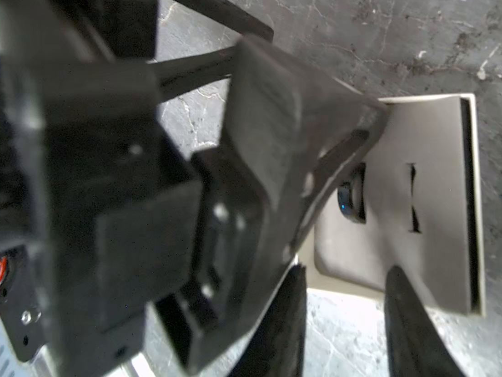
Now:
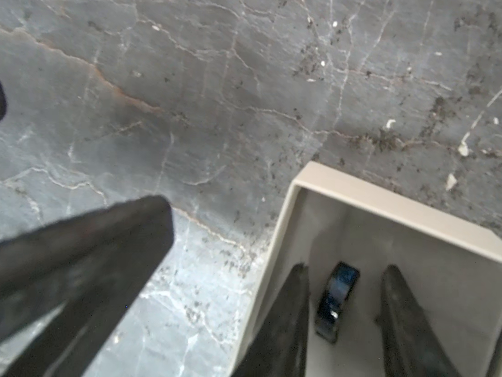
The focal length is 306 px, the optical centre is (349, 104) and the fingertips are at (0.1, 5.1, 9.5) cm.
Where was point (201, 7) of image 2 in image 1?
out of view
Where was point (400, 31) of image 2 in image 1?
out of view
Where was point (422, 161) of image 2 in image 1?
[445, 83]
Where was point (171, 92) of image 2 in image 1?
[272, 35]
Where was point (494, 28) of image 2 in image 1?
out of view
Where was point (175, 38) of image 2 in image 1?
out of view
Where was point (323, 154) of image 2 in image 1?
[369, 77]
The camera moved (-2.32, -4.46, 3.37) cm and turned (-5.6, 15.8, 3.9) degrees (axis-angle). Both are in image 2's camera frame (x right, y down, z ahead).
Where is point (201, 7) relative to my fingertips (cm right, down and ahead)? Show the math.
Match in image 1: out of view, so can't triangulate
Depth by eye ≈ 11.9 cm
Right of the camera ≈ -5.7 cm
Down from the camera ≈ -3.5 cm
Offset = (right, down, depth) - fingertips = (-5.7, -3.5, 11.9) - (0.1, 5.1, 9.5) = (-5.8, -8.6, 2.4) cm
Between the fingers? no
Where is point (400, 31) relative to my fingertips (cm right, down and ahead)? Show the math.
Match in image 1: out of view, so can't triangulate
Depth by eye ≈ 11.4 cm
Right of the camera ≈ 1.9 cm
Down from the camera ≈ -2.5 cm
Offset = (right, down, depth) - fingertips = (1.9, -2.5, 11.4) - (0.1, 5.1, 9.5) = (1.8, -7.6, 1.9) cm
Between the fingers? no
